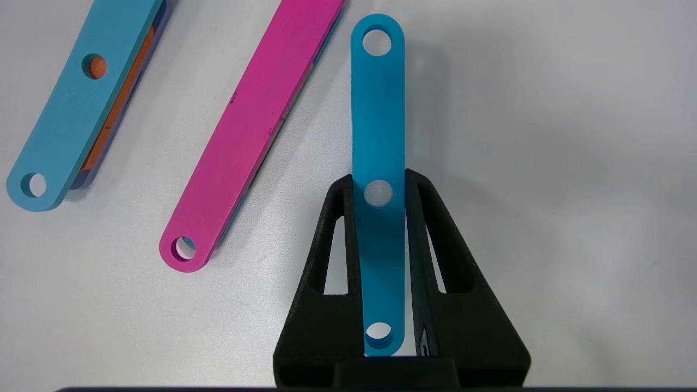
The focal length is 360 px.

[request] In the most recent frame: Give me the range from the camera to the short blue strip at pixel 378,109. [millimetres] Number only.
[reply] 124
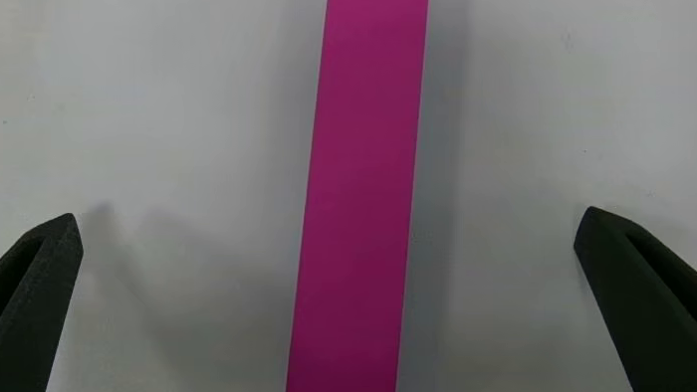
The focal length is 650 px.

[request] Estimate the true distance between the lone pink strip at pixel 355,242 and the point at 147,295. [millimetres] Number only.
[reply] 48
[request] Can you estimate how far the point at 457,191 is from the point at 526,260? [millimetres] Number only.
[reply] 21
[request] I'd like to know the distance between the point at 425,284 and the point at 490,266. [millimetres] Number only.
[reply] 14
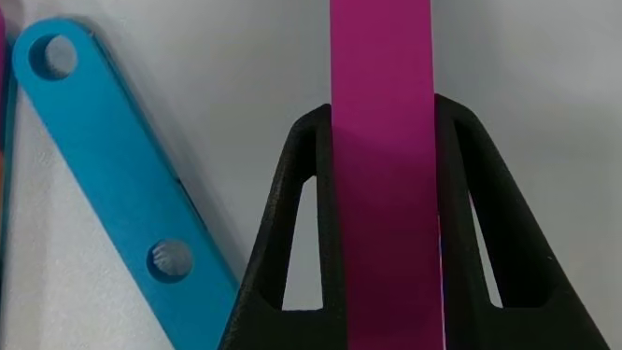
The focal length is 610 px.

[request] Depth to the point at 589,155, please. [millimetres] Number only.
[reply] 144
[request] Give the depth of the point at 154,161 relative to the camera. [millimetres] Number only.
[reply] 134
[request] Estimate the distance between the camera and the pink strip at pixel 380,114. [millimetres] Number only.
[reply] 117
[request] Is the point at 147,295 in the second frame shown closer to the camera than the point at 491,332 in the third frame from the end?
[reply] nope
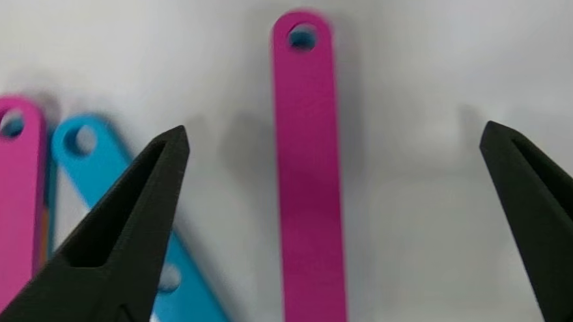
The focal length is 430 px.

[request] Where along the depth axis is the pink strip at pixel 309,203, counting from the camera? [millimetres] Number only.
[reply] 130
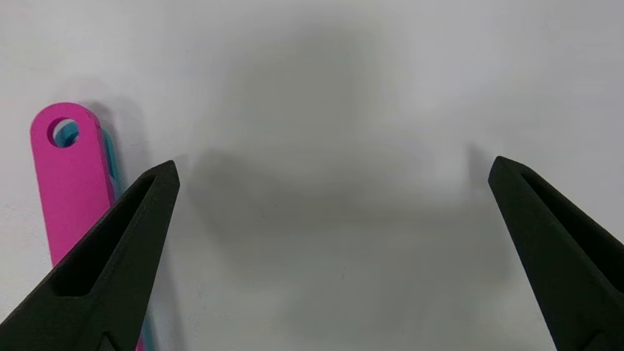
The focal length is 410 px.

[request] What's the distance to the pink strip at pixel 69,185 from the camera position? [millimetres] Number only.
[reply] 121
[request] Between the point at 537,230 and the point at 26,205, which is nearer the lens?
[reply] point at 537,230
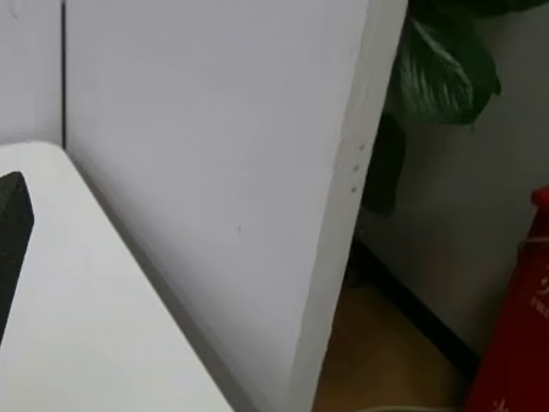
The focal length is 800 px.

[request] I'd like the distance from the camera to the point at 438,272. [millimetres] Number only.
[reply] 1624
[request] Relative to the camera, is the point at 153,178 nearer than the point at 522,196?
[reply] yep
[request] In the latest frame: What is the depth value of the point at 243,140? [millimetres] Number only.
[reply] 544
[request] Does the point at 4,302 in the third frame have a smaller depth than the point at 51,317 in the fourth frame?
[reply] nope
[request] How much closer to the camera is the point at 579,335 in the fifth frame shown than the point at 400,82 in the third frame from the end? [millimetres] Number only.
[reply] 61
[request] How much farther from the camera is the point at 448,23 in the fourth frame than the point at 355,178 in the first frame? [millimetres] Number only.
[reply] 20
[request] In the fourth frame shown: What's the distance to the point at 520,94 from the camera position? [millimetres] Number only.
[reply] 146
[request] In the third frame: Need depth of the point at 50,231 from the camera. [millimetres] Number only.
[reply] 142
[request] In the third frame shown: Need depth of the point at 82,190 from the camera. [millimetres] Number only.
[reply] 135
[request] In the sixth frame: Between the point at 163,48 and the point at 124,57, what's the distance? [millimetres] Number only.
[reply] 73
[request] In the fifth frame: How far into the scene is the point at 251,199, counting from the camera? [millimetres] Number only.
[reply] 137
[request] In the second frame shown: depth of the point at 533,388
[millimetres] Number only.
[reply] 132
